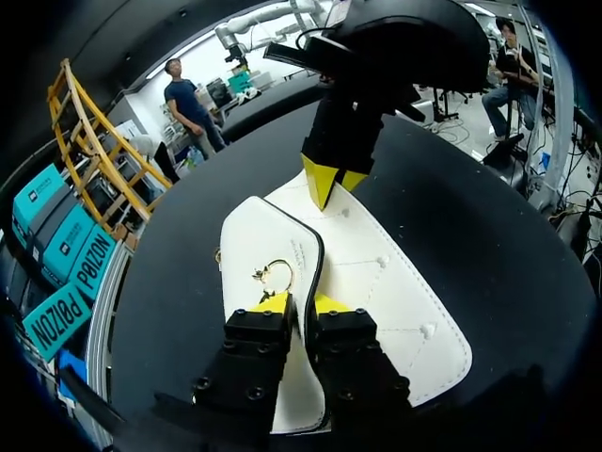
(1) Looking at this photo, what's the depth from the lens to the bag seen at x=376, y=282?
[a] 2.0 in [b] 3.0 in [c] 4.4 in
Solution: c
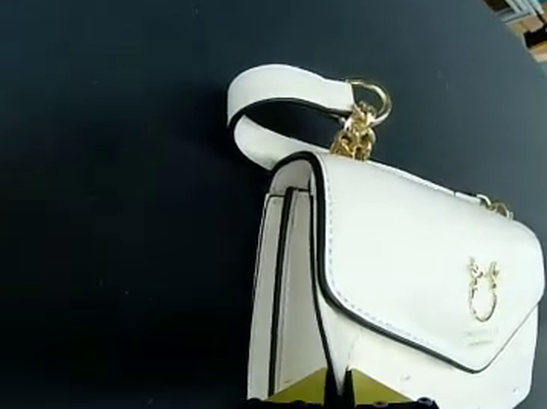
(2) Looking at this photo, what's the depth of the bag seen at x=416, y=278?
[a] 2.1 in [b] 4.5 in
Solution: b
